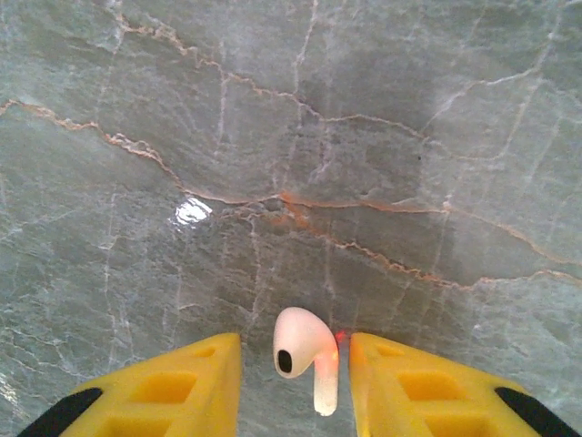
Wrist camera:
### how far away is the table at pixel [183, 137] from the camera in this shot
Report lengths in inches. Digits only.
3.4

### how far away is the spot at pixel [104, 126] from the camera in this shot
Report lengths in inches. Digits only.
3.5

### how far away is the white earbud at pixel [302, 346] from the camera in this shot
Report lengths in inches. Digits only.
3.2

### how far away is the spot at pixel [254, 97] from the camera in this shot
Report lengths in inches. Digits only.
3.1

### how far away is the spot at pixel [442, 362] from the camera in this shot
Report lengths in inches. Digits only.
2.9

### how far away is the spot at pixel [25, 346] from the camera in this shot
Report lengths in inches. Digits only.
4.5

